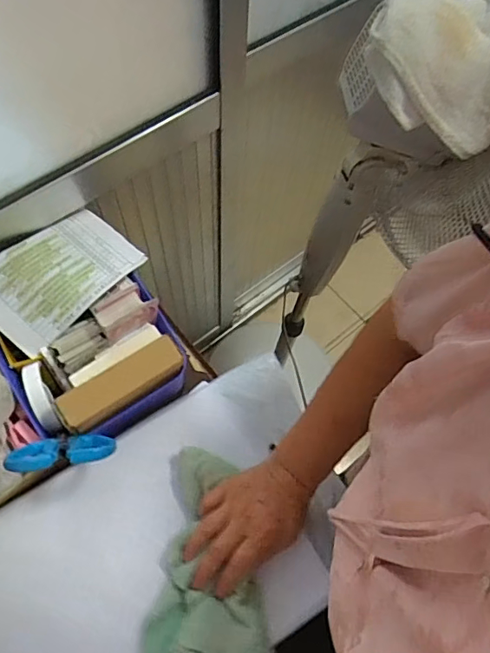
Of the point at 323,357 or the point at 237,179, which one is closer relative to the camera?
the point at 237,179

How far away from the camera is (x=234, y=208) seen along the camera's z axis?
4.629 ft

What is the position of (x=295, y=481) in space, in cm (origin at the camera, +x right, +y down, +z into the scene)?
(5.3, 16.2, 54.0)

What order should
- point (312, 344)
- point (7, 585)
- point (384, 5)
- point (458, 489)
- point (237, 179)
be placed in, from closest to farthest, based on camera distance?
point (458, 489) → point (384, 5) → point (7, 585) → point (237, 179) → point (312, 344)

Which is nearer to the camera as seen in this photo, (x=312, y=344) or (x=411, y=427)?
(x=411, y=427)

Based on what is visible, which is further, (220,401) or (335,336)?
(335,336)

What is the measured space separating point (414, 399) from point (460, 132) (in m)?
0.322

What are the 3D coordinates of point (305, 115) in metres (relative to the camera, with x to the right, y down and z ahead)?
(0.135, -0.471, 1.107)

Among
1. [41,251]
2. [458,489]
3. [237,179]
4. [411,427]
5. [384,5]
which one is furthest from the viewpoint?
[237,179]

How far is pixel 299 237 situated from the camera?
64.26 inches

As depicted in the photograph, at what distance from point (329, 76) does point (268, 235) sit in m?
0.637

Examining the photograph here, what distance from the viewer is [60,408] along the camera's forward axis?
0.536m

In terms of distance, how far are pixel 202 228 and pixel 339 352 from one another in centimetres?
74.3

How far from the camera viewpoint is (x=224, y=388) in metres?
0.637

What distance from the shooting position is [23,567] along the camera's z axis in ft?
1.795

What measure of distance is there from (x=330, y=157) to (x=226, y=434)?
37.36 inches

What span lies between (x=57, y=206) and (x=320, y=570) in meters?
0.554

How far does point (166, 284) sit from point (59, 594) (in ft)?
2.279

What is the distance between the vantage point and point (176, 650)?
1.583ft

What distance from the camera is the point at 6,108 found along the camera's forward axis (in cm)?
94.5

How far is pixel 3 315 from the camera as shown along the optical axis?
613mm

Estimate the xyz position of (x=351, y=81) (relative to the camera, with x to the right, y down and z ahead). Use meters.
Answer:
(0.117, -0.270, 0.543)

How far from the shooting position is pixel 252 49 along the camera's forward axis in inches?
29.06
